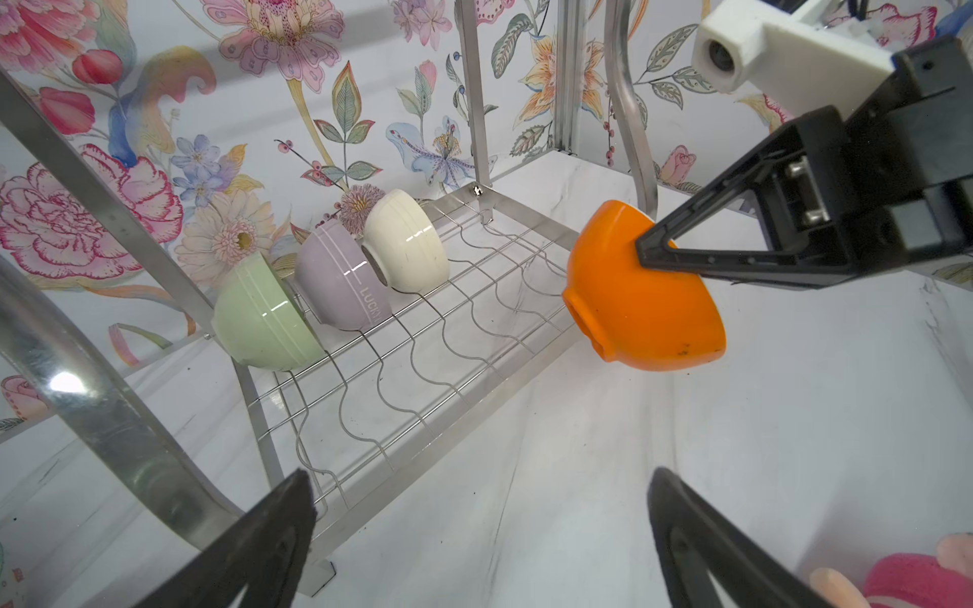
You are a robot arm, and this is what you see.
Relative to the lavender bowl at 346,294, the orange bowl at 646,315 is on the right in the image.
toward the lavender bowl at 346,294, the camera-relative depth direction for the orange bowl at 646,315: farther
